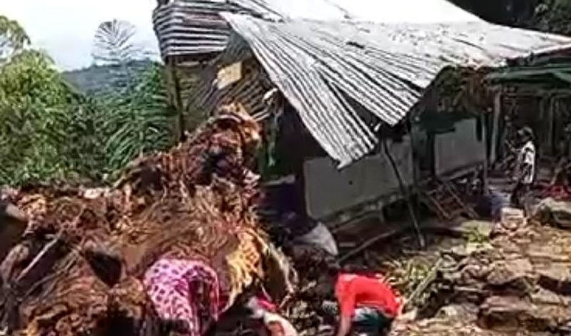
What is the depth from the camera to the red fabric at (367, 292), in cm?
503.1
